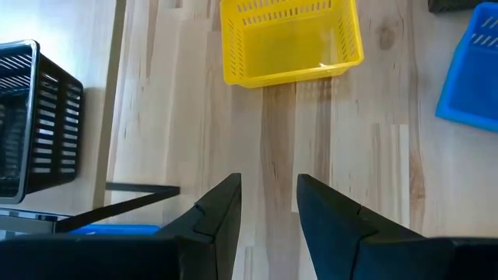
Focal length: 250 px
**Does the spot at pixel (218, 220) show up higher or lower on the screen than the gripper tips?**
lower

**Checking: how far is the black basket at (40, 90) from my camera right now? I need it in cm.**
18.2

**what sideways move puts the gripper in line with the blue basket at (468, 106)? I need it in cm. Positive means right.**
23.9

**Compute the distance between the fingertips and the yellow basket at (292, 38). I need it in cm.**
29.2

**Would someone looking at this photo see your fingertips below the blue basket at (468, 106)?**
yes

